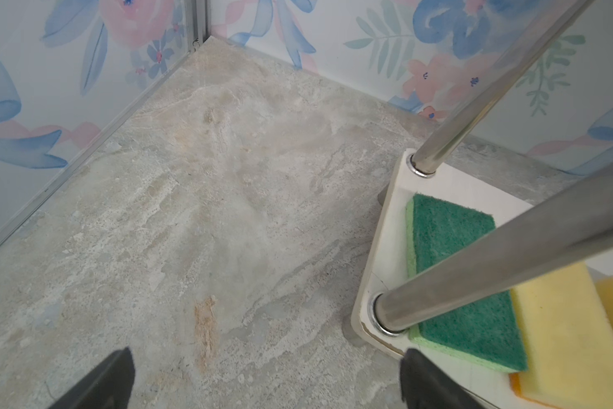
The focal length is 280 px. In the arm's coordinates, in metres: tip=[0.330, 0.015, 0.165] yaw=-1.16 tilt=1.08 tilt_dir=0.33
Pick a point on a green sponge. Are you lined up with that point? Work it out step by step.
Green sponge: at (477, 333)
Where the gripper would land if lowered straight down: (235, 392)
Error right in the image ≈ 0.155 m
Error up in the image ≈ 0.027 m
Image right, in the arm's axes = (cos(yaw), sin(yaw)) = (cos(-1.16), sin(-1.16)) = (0.399, -0.917)
Image up, in the arm's axes = (-sin(yaw), cos(yaw)) = (0.917, 0.399)
Move = error right × image right + error up × image up = 0.155 × (0.399, -0.917) + 0.027 × (0.917, 0.399) = (0.087, -0.131) m
Goal = tip + move = (0.330, 0.015) + (0.087, -0.131) = (0.417, -0.116) m
Length of the move = √(0.087² + (-0.131)²) = 0.157 m
Lined up (within 0.02 m)? 0.157 ≥ 0.02, so no
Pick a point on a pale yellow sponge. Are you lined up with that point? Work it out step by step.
Pale yellow sponge: at (576, 378)
Where the gripper would land if lowered straight down: (235, 392)
Error right in the image ≈ 0.214 m
Error up in the image ≈ 0.004 m
Image right, in the arm's axes = (cos(yaw), sin(yaw)) = (cos(-1.16), sin(-1.16)) = (0.399, -0.917)
Image up, in the arm's axes = (-sin(yaw), cos(yaw)) = (0.917, 0.399)
Move = error right × image right + error up × image up = 0.214 × (0.399, -0.917) + 0.004 × (0.917, 0.399) = (0.089, -0.195) m
Goal = tip + move = (0.330, 0.015) + (0.089, -0.195) = (0.419, -0.180) m
Length of the move = √(0.089² + (-0.195)²) = 0.214 m
Lined up (within 0.02 m)? 0.214 ≥ 0.02, so no
